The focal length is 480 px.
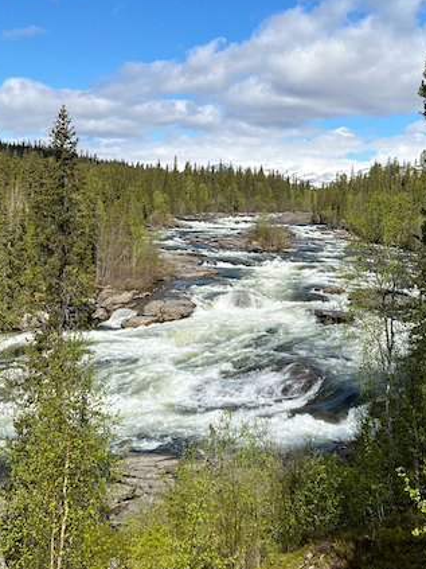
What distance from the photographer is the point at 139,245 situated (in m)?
58.8

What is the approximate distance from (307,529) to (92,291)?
16.5 meters

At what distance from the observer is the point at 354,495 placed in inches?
677

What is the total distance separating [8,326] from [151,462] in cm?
866

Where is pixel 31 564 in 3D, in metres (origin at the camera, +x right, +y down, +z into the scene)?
(-4.49, 6.96, 13.88)

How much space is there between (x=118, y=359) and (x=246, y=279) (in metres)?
25.6

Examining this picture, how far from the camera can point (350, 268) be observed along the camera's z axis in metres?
16.7

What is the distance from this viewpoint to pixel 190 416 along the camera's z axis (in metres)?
27.1

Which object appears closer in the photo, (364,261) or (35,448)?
(35,448)

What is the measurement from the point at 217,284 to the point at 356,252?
1543 inches

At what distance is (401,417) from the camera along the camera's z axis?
1465 cm

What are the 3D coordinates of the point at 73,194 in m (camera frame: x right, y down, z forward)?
(-7.35, -4.90, 26.14)

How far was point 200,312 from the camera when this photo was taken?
4530 cm

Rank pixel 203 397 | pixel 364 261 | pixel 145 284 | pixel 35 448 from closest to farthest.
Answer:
pixel 35 448 → pixel 364 261 → pixel 203 397 → pixel 145 284

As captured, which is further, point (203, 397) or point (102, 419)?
point (203, 397)

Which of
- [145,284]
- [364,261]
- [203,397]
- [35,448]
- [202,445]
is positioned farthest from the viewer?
[145,284]

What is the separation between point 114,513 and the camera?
1872 centimetres

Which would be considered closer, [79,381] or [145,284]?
[79,381]

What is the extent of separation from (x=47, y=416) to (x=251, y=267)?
55119 millimetres

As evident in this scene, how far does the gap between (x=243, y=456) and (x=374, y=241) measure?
26.5 feet

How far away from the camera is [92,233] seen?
44.3 m

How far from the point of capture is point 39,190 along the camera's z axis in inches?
1051

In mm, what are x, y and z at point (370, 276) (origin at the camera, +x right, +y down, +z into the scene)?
(5204, -281, 15439)
